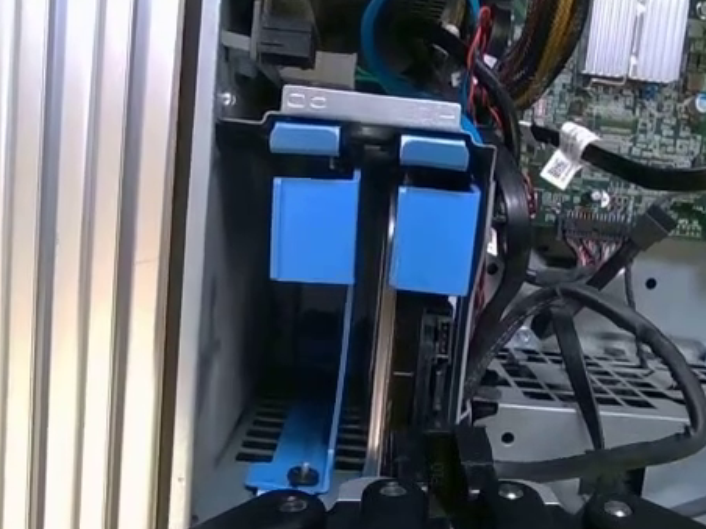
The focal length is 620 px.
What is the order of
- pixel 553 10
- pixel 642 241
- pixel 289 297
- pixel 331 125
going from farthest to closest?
pixel 289 297 > pixel 642 241 > pixel 553 10 > pixel 331 125

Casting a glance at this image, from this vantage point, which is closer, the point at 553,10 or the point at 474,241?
the point at 474,241

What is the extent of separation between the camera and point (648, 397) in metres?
0.24

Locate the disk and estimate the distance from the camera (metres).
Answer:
(314, 230), 0.153 metres

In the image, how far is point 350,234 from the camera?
153mm

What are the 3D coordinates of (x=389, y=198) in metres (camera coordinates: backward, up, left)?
(-0.157, 0.017, -0.009)

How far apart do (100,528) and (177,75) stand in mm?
239

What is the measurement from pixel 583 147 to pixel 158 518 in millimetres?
164

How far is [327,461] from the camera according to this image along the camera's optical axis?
0.21 m

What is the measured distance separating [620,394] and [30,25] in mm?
318

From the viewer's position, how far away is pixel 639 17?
265mm

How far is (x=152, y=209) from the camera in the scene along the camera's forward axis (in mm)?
314

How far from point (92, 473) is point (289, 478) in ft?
0.60

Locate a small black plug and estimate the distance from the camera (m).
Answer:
(459,461), 0.132 m

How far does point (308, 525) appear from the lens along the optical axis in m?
0.11

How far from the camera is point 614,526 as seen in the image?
0.10 meters

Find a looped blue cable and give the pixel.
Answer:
[417, 11]

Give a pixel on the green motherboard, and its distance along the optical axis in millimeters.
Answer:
[697,114], 278 millimeters

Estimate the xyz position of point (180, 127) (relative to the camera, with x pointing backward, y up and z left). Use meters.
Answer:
(-0.139, 0.031, 0.038)

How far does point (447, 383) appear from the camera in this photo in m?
0.17

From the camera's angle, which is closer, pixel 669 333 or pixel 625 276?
pixel 625 276
